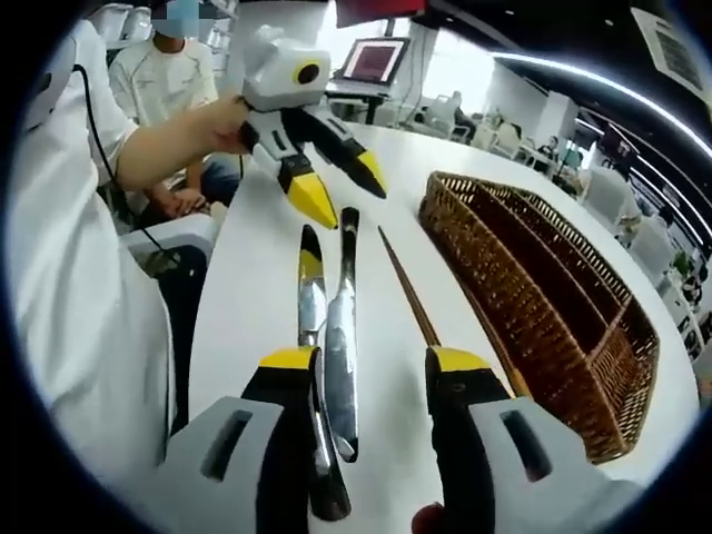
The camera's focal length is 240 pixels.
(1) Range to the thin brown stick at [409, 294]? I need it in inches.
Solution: 6.9 in.
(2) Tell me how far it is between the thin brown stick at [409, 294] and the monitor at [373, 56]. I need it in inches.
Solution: 36.1 in.
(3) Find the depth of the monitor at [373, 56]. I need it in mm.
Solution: 677 mm.
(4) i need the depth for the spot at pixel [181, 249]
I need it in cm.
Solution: 30.4 cm.
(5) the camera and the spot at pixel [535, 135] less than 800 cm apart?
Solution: Yes.
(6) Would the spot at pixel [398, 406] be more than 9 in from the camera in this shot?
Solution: No.
